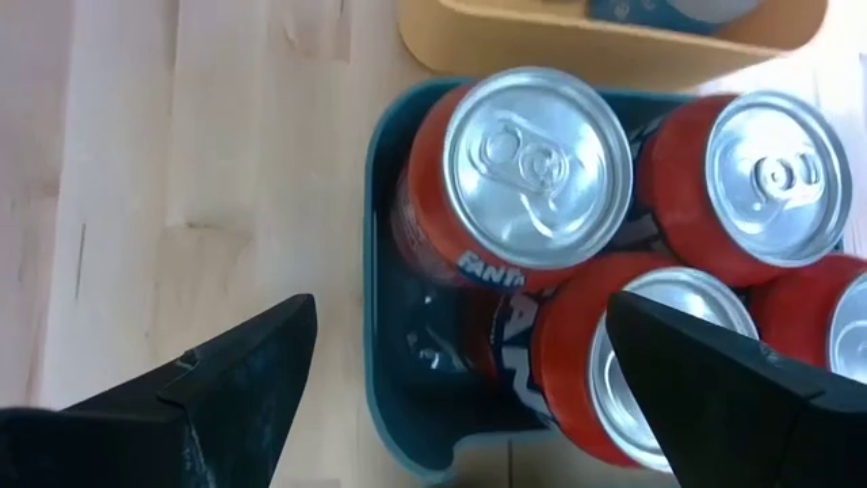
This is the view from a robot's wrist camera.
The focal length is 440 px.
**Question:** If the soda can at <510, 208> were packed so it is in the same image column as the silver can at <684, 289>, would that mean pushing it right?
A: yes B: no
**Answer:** A

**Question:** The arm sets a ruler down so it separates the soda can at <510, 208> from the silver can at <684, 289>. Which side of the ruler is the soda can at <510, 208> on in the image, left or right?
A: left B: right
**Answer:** A

